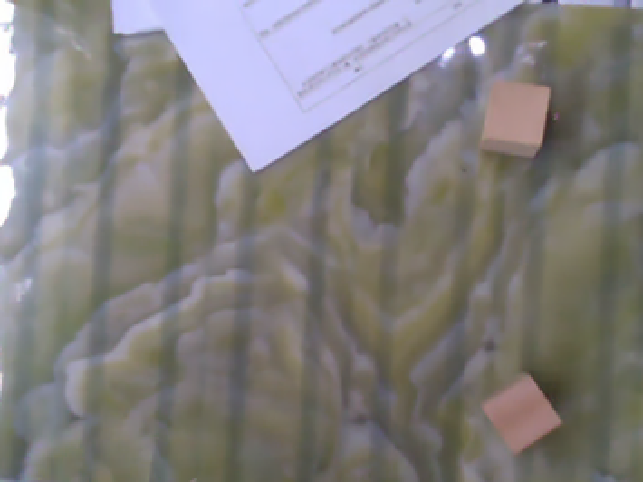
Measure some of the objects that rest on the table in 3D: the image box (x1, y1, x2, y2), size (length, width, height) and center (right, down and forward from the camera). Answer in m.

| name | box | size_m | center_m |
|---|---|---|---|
| wooden cube | [480, 82, 551, 158] | [0.034, 0.030, 0.030] | [0.101, -0.061, 0.428] |

